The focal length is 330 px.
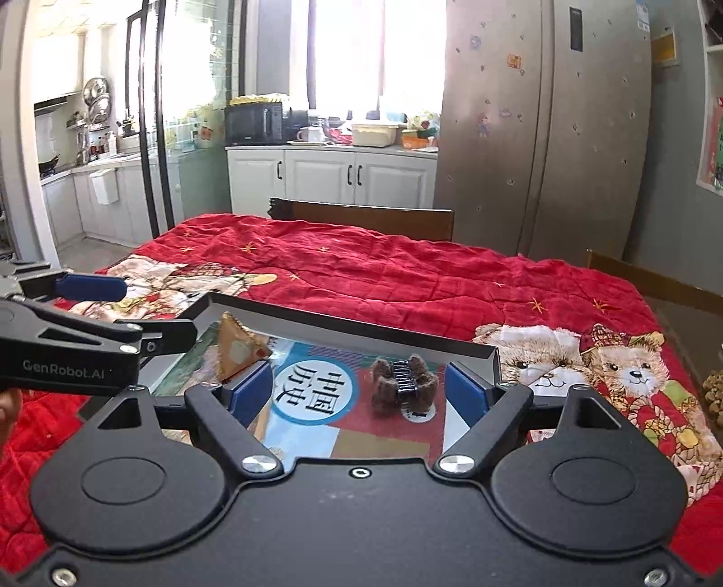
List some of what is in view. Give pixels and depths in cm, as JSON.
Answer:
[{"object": "hair clip", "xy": [405, 384], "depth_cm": 26.5}, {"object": "book", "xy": [316, 393], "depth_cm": 28.8}, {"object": "box", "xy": [353, 328], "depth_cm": 33.3}]

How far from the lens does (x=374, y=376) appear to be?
0.901 feet

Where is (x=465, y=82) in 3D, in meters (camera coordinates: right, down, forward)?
(0.416, -0.792, 1.105)

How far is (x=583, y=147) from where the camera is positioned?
41.43 inches

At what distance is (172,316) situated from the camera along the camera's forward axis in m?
0.39

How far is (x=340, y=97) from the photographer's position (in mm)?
2075

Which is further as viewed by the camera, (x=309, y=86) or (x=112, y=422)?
(x=309, y=86)

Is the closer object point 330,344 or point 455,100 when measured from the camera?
point 330,344

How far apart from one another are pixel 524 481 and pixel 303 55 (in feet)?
8.41

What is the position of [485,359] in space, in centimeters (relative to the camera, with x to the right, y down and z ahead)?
(12.1, 7.2, 30.2)

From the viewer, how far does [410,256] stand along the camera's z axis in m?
0.55

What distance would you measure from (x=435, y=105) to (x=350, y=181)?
74.3cm

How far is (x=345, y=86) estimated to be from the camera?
79.85 inches

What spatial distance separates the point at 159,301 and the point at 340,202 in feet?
5.15

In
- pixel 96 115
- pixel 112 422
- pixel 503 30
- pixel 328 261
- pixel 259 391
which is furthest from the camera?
pixel 96 115

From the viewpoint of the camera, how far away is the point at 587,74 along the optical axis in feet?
2.96

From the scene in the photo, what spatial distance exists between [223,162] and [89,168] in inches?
63.77

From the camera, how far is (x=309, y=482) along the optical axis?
0.05 metres
